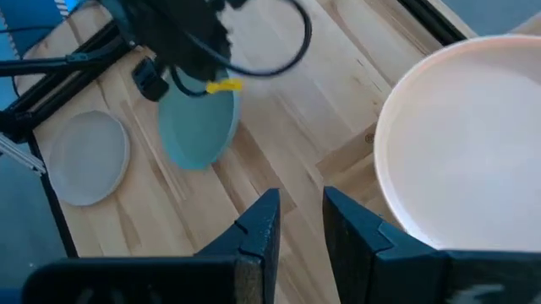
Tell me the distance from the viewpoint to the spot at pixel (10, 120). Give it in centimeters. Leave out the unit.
55.3

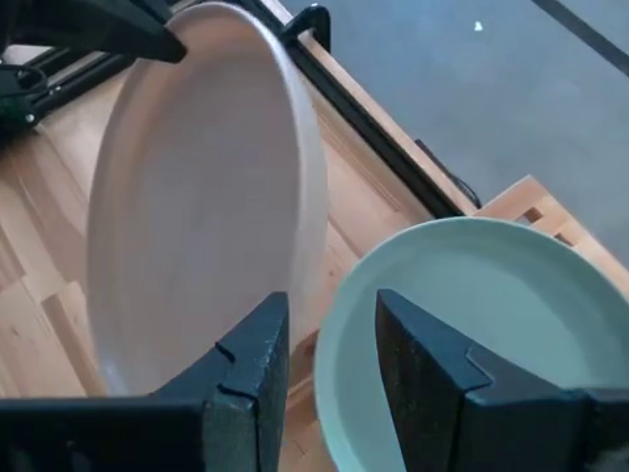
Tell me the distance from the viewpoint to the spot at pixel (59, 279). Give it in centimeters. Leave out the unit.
45.8

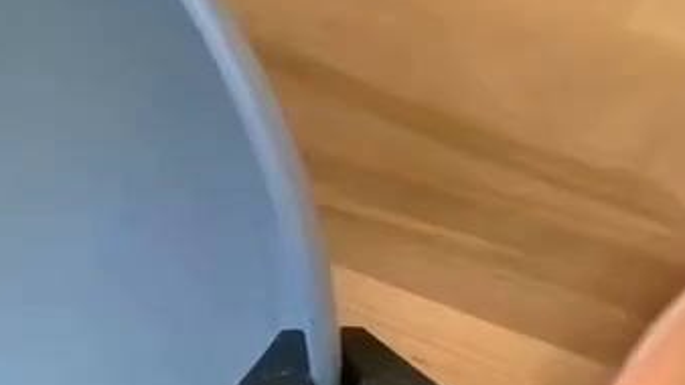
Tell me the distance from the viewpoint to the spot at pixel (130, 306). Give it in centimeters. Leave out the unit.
13.6

